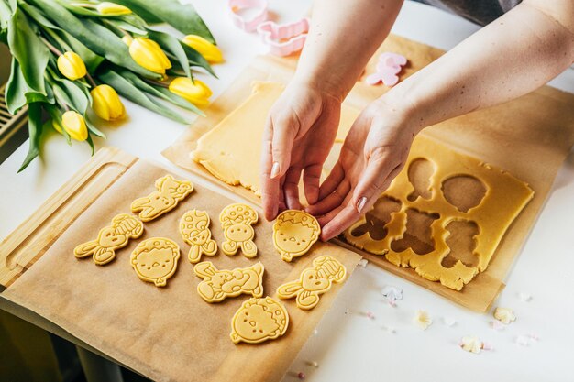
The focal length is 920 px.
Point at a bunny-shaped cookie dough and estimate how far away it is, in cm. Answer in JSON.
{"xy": [228, 281], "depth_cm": 101.2}
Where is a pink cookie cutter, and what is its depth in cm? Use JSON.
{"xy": [284, 36], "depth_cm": 133.6}
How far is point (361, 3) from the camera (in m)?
1.156
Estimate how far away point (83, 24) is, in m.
1.241
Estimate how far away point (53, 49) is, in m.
1.212
